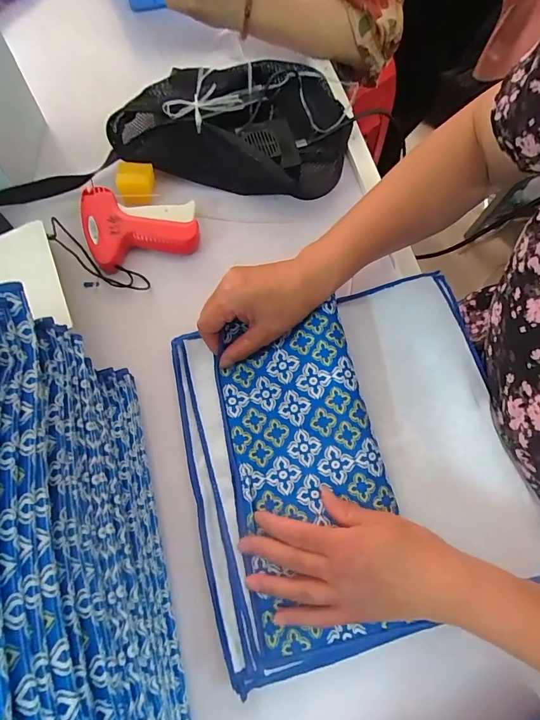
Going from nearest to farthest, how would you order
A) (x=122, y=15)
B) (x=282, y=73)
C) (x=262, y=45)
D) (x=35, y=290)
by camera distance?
(x=35, y=290) → (x=282, y=73) → (x=262, y=45) → (x=122, y=15)

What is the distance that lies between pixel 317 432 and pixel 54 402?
0.212 meters

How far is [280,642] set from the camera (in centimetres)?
30.7

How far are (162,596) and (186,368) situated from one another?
193 millimetres

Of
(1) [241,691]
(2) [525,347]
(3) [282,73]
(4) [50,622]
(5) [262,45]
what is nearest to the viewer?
(4) [50,622]

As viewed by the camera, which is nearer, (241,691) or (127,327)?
(241,691)

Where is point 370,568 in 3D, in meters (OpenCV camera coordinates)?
(0.074, 0.154, 0.289)

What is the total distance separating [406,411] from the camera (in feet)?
1.259

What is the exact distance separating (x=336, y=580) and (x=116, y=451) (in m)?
0.204

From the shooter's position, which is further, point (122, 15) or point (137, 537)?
point (122, 15)

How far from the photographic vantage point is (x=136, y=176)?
434mm

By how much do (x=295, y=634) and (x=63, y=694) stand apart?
18.1cm

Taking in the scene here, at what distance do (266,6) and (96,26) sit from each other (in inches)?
11.08

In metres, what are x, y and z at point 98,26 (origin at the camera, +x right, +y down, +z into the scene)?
(-0.260, -0.505, 0.593)

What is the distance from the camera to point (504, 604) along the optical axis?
0.875ft

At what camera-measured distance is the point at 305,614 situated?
30.8cm

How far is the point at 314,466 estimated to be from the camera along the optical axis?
0.348 meters

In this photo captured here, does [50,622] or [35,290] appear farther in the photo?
[35,290]

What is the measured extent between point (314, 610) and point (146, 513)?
155mm

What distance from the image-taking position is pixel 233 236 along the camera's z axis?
454 millimetres

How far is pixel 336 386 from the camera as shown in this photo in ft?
1.169

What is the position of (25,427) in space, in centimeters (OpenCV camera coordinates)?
(-14.5, 4.0, 23.2)

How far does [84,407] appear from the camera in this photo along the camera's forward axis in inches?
12.00
